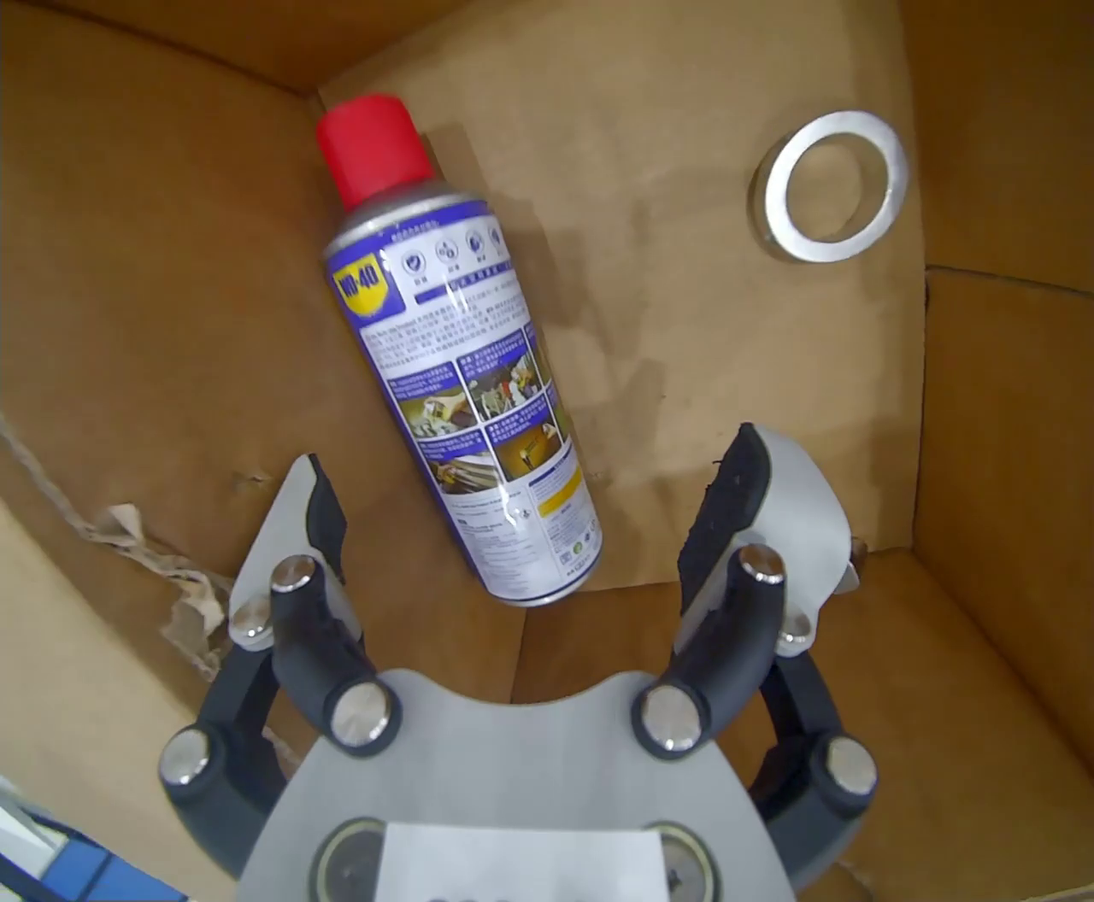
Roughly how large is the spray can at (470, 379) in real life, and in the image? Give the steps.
True size ≈ 19.6 cm
Endpoints: (348, 101), (565, 597)
Size in the image = √((565 - 348)² + (597 - 101)²) = 541 px
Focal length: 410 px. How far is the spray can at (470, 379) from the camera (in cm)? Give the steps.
Distance = focal length × true size / size in the image = 410 × 19.6 / 541 = 14.9 cm
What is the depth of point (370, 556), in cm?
14.9
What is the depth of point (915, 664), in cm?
16.3
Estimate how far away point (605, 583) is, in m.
0.257
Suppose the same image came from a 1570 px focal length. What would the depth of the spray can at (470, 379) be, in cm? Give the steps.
Distance = focal length × true size / size in the image = 1570 × 19.6 / 541 = 56.9 cm
